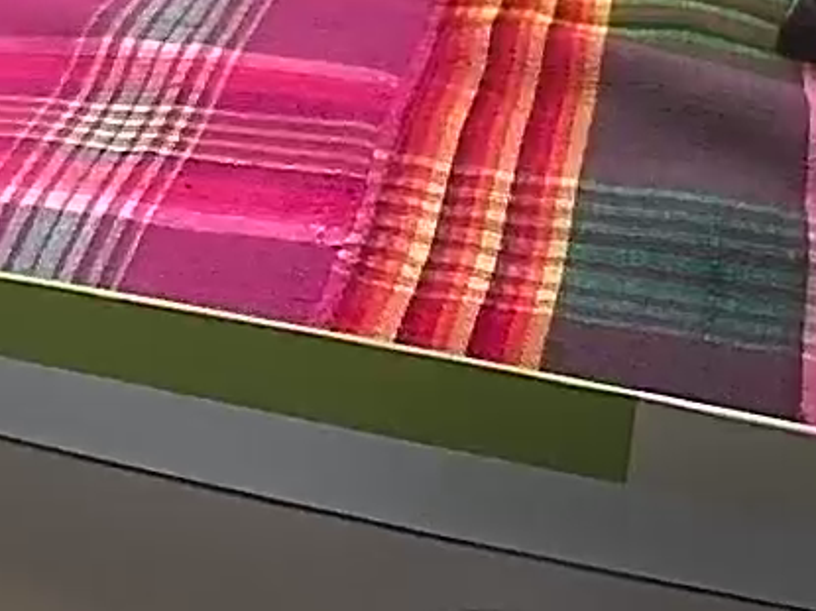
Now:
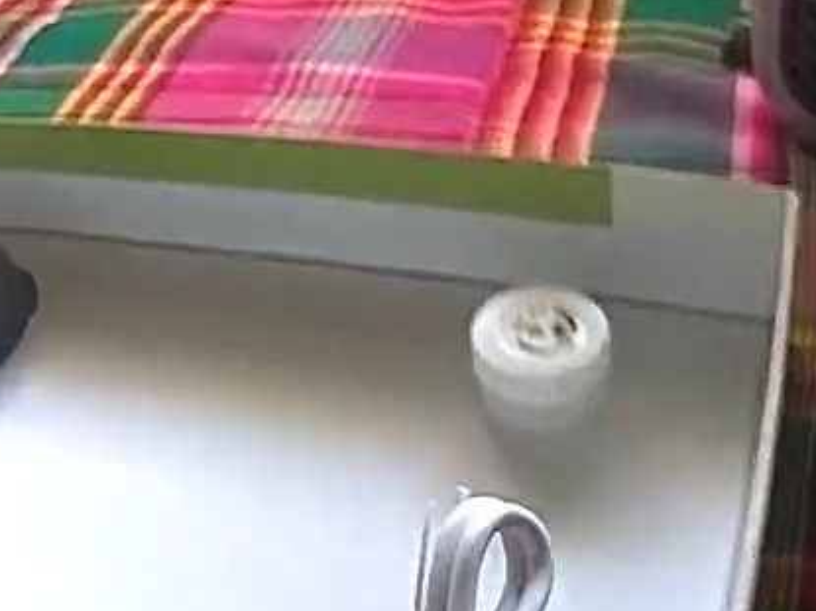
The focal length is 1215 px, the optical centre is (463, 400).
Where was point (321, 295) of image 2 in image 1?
[104, 530]
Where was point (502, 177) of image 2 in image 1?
[418, 382]
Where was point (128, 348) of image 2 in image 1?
out of view
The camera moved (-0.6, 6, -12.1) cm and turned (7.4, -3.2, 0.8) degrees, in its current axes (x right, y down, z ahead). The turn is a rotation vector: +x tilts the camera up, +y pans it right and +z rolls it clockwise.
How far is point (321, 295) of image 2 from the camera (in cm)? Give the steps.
In image 1: (104, 530)
Lens distortion: too large to triangulate
Depth ≈ 27.0 cm
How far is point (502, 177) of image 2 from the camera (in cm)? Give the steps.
In image 1: (418, 382)
Lens distortion: small
With the camera's turn undone = (418, 382) rotated by (-7.4, 3.2, -0.8) degrees = (487, 540)
Disparity in y = 540 - 177 = 363 px
Pixels from centre = 540 - 400 = 140 px
Depth = (focal length × move down - pixels from centre × move ahead) / disparity = (1215 × 6 - 140 × (-12.1)) / 363 = (7290 - (-1694)) / 363 = 8984 / 363 = 24.7 cm
